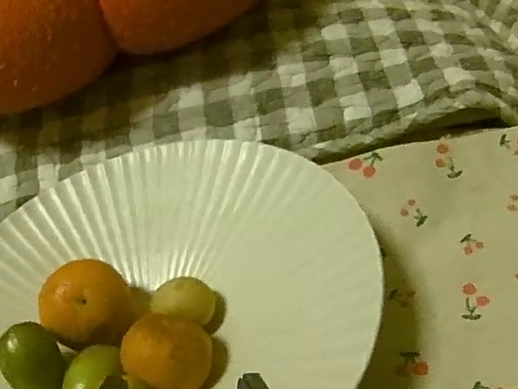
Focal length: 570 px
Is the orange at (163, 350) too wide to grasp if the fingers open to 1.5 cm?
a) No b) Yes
b
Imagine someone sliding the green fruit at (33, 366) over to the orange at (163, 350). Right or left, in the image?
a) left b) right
b
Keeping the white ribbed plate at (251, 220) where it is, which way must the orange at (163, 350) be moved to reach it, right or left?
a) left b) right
b
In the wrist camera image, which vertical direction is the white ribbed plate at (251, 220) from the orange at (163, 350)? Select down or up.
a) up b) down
a
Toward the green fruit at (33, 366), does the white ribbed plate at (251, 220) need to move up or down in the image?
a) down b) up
a
